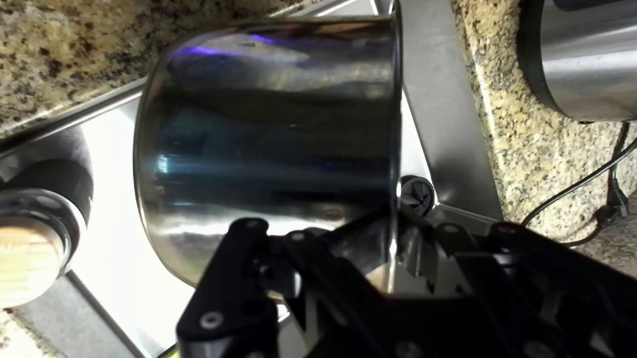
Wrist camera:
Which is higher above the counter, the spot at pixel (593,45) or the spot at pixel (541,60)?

spot at pixel (593,45)

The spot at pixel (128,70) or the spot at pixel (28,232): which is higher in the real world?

spot at pixel (28,232)

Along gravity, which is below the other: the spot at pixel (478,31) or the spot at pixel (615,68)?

spot at pixel (478,31)

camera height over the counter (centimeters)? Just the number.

33.1

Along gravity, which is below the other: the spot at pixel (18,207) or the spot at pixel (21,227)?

spot at pixel (18,207)

